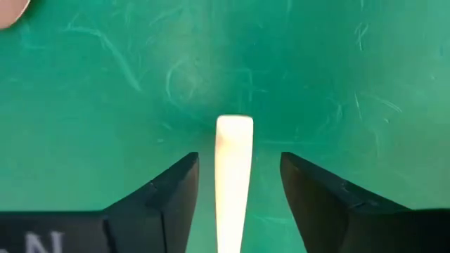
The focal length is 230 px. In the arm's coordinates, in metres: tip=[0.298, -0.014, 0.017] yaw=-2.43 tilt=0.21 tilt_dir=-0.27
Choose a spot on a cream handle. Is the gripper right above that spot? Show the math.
Cream handle: at (233, 165)
Spot straight below the gripper: (245, 156)
Error right in the image ≈ -0.007 m
Error up in the image ≈ -0.005 m
Image right, in the arm's axes = (cos(yaw), sin(yaw)) = (cos(-2.43), sin(-2.43)) = (-0.757, -0.653)
Image up, in the arm's axes = (-sin(yaw), cos(yaw)) = (0.653, -0.757)
Move = error right × image right + error up × image up = -0.007 × (-0.757, -0.653) + (-0.005) × (0.653, -0.757) = (0.002, 0.008) m
Target = tip + move = (0.298, -0.014) + (0.002, 0.008) = (0.300, -0.006) m
Distance to move = √(0.002² + 0.008²) = 0.008 m
Lined up (within 0.02 m)? 0.008 < 0.02, so yes
